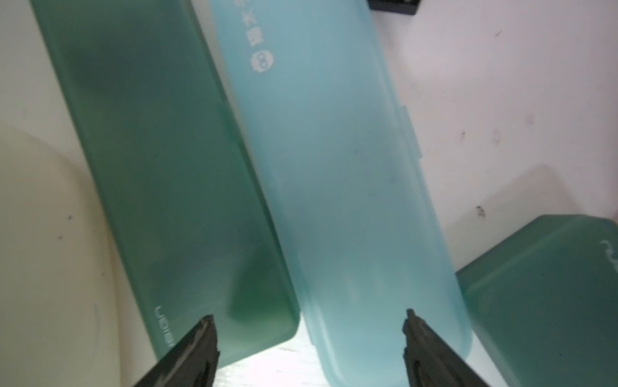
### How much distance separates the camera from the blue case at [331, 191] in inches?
4.5 inches

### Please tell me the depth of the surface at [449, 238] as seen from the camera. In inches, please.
5.0 inches

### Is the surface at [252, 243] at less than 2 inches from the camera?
nope

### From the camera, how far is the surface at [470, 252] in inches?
5.0 inches

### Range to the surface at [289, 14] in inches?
4.5 inches

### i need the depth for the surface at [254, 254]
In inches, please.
4.3 inches

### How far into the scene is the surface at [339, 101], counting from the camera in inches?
4.5 inches

